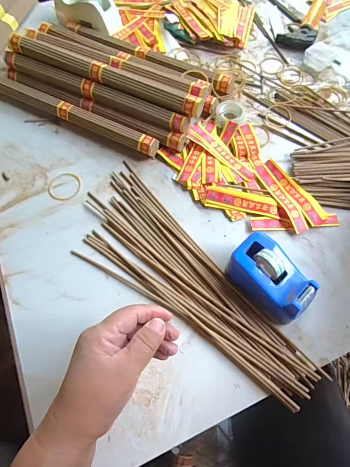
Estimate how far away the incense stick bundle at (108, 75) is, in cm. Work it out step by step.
Edge pixels: (10, 46), (204, 105)
Real span ≈ 30.1 cm
Span in pixels = √((204 − 10)² + (105 − 46)²) = 203 px
Focal length ≈ 290 px
Depth = focal length × real span ÷ span in pixels = 290 × 30.1 ÷ 203 = 43.0 cm
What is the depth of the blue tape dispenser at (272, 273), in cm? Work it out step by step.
Edge pixels: (237, 246), (303, 312)
Real span ≈ 10.8 cm
Span in pixels = √((303 − 237)² + (312 − 246)²) = 93 px
Depth = focal length × real span ÷ span in pixels = 290 × 10.8 ÷ 93 = 33.7 cm
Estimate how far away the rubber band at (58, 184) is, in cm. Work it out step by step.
Edge pixels: (47, 186), (81, 186)
Real span ≈ 4.9 cm
Span in pixels = 81 − 47 = 34 px
Depth = focal length × real span ÷ span in pixels = 290 × 4.9 ÷ 34 = 41.8 cm
